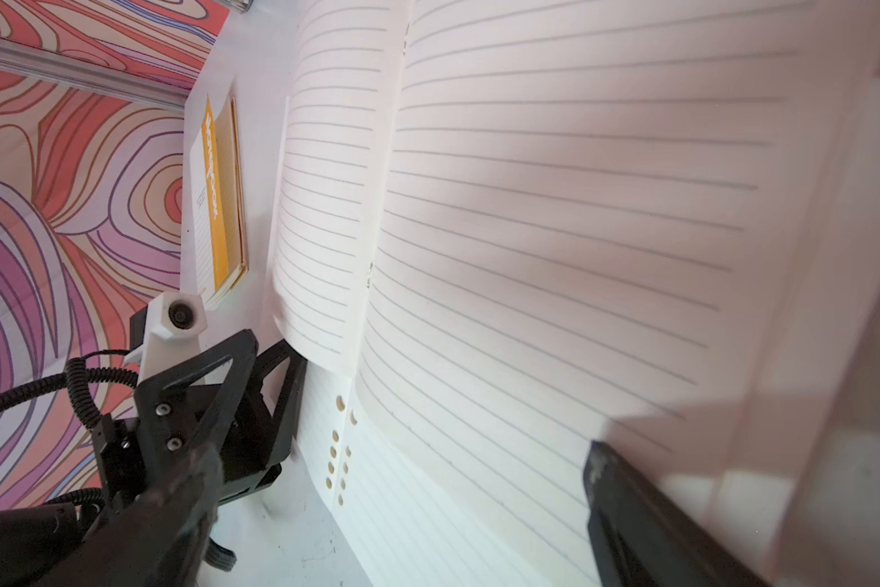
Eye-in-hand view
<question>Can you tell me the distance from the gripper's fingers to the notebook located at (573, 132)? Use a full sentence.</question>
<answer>Right now, the notebook located at (573, 132) is 0.096 meters from the gripper tips.</answer>
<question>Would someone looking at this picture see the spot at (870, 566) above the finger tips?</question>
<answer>No.</answer>
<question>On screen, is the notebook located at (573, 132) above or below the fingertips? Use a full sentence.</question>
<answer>The notebook located at (573, 132) appears above the fingertips in the camera image.</answer>
